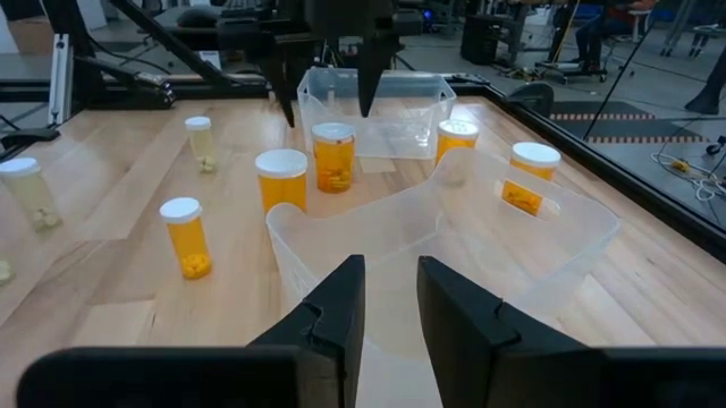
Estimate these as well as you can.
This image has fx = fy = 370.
How much farther forward along the tool axis is the pale translucent white-capped bottle seen at column 197, row 124 than the fingertips? Answer in a sentence.

Looking down the gripper's axis, the fingertips are behind the pale translucent white-capped bottle seen at column 197, row 124 by 32.4 centimeters.

Would you say the pale translucent white-capped bottle seen at column 197, row 124 is left or right of the gripper? Answer in a sentence.

To line up with the pale translucent white-capped bottle seen at column 197, row 124, the gripper must shift left.

How far away along the pointing direction is the white cap seen at column 280, row 163 from the gripper fingertips? Answer in a sentence.

Along the gripper's pointing direction, the white cap seen at column 280, row 163 lies ahead of the fingertips by 21.6 centimeters.

Should the hand be moved left or right to match up with the white cap seen at column 280, row 163? Answer in a sentence.

The white cap seen at column 280, row 163 is positioned to the gripper's left.

